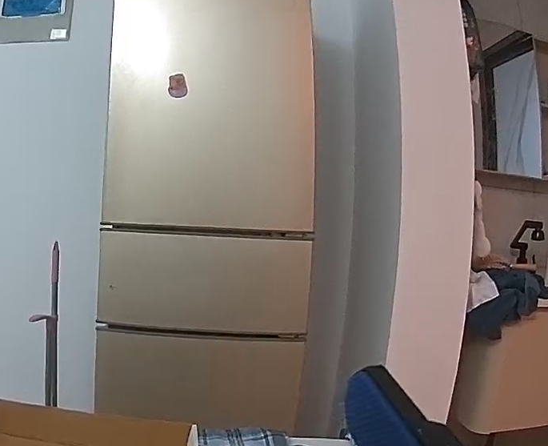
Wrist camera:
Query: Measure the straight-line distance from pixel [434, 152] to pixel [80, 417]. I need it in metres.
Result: 1.17
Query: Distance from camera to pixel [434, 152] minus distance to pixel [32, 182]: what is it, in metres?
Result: -0.28
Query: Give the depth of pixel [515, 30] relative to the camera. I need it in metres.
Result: 1.82
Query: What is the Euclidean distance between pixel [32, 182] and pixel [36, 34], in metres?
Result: 0.58
